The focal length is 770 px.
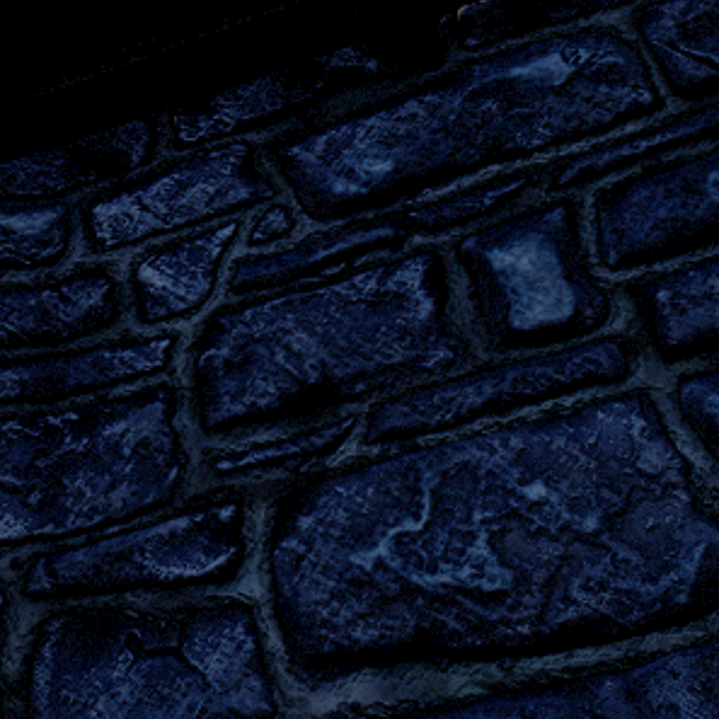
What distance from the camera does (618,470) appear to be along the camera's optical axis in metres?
2.04

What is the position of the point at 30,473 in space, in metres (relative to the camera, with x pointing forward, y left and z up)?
(2.58, 1.04, -0.38)

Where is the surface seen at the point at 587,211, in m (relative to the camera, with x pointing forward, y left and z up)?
(2.44, -0.73, 0.46)

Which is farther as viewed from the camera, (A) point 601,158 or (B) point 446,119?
(B) point 446,119

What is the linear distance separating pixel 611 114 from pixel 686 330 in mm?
846

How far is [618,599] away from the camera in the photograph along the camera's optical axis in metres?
1.89

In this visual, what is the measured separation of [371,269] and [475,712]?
1.40m

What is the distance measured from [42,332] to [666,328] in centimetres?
211

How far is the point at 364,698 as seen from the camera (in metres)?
1.97

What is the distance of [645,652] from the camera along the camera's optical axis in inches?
71.3

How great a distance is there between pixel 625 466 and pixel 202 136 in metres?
2.03

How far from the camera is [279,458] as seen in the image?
2.37 metres

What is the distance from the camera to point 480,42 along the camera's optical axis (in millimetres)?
2904

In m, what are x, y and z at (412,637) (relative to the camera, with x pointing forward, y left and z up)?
(2.00, -0.15, -0.74)

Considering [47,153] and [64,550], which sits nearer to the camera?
[64,550]

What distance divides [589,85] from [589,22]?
292mm

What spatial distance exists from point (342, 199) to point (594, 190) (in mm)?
854

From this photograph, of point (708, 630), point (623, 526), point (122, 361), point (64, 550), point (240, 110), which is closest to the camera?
point (708, 630)

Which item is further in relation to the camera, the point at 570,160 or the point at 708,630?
the point at 570,160

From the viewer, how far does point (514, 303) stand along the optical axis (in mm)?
2370

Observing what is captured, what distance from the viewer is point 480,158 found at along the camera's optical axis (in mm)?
2662

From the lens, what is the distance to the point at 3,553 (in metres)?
2.44

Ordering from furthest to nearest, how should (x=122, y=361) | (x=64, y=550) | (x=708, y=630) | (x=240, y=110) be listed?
(x=240, y=110), (x=122, y=361), (x=64, y=550), (x=708, y=630)
